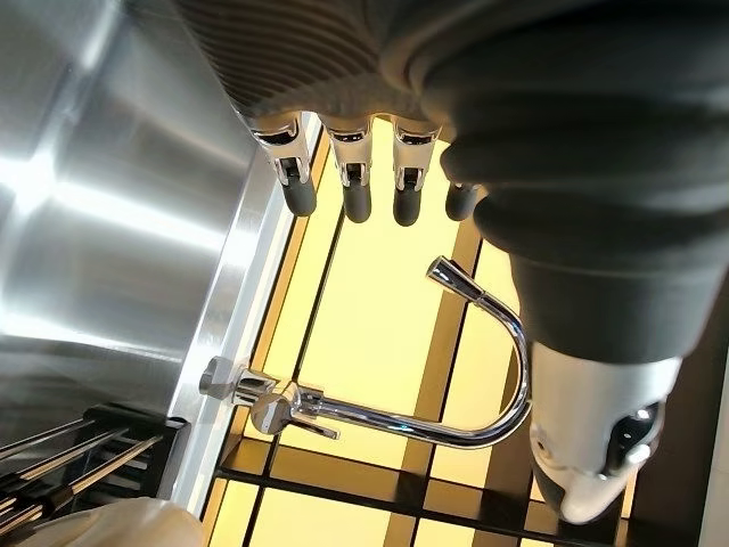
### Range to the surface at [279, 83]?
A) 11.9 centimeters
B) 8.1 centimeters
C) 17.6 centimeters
B

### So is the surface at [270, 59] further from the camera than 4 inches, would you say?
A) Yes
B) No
B

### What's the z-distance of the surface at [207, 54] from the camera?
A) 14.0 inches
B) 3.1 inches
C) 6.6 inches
B

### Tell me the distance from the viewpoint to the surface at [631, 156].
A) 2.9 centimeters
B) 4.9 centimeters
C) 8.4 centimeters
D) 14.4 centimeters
B

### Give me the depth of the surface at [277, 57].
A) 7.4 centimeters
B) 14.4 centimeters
A

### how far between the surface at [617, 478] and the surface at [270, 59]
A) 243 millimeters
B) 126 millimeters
B

